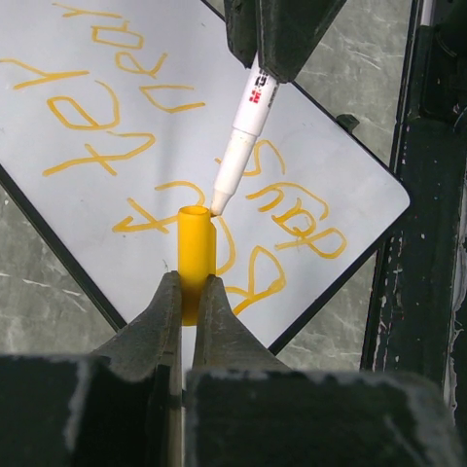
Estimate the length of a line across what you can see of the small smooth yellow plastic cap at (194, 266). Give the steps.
Actual size ~ 1.2 cm
Edge pixels: (178, 266), (215, 266)
Size in pixels = 215 - 178 = 37 px
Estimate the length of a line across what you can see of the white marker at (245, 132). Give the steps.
Actual size ~ 4.7 cm
Edge pixels: (218, 215), (266, 73)
Size in pixels = sqrt((266 - 218)**2 + (215 - 73)**2) = 150 px
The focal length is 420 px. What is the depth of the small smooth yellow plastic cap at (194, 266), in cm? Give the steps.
Distance = focal length * actual size / size in pixels = 420 * 1.2 / 37 = 13.6 cm
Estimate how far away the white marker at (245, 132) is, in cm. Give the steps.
Distance = focal length * actual size / size in pixels = 420 * 4.7 / 150 = 13.2 cm
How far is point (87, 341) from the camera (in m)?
0.374
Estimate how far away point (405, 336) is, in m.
0.371
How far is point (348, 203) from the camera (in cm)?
32.9
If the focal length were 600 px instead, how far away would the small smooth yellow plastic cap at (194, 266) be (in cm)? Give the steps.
Distance = focal length * actual size / size in pixels = 600 * 1.2 / 37 = 19.5 cm
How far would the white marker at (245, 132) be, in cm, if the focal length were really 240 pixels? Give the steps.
Distance = focal length * actual size / size in pixels = 240 * 4.7 / 150 = 7.5 cm
